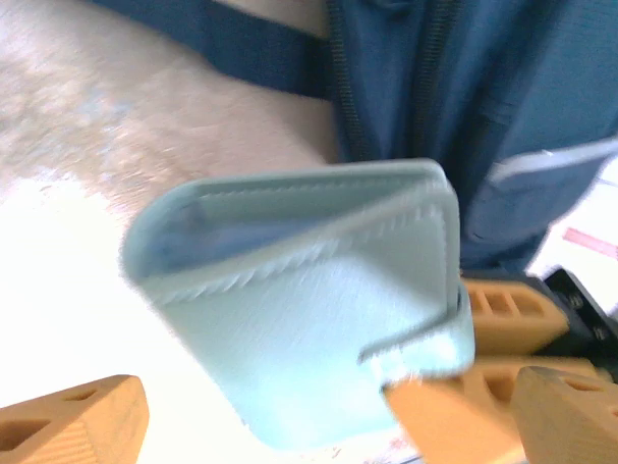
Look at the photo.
Looking at this wrist-camera photo, should the end effector go up or down to be pointed right at the wallet?
=> up
